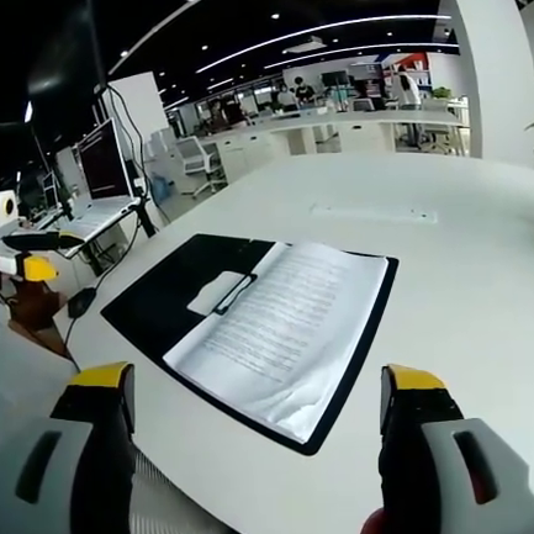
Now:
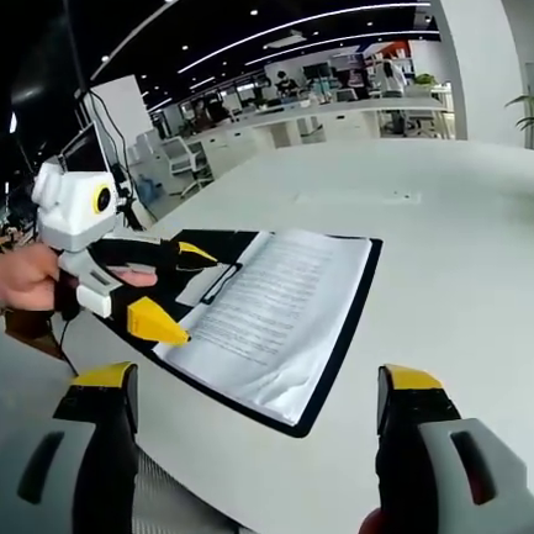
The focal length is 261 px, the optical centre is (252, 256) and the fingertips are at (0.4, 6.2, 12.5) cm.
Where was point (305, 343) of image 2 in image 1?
[319, 362]
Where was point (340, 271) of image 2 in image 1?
[357, 290]
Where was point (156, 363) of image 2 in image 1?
[165, 371]
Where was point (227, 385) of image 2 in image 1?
[239, 400]
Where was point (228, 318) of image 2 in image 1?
[242, 331]
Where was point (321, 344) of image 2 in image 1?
[335, 363]
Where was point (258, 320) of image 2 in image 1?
[272, 335]
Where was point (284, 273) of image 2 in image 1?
[300, 287]
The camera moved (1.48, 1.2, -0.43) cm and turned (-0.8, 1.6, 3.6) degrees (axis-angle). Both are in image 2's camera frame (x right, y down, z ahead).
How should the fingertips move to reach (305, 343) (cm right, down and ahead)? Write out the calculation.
Same point in image 1: (319, 362)
Lens distortion: too large to triangulate
Estimated depth: about 26.5 cm
Right of the camera: about 5.7 cm
Down from the camera: about 9.3 cm
From the fingertips = (right, down, depth) - fingertips = (5.7, 9.3, 26.5) - (0.4, 6.2, 12.5) = (5.3, 3.1, 14.0) cm
Between the fingers? no
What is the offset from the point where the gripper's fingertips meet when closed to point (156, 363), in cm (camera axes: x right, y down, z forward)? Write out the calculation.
Same point in image 1: (165, 371)
Lens distortion: too large to triangulate
Estimated depth: about 31.3 cm
Right of the camera: about -13.0 cm
Down from the camera: about 14.3 cm
From the fingertips = (right, down, depth) - fingertips = (-13.0, 14.3, 31.3) - (0.4, 6.2, 12.5) = (-13.4, 8.1, 18.8) cm
Between the fingers? no
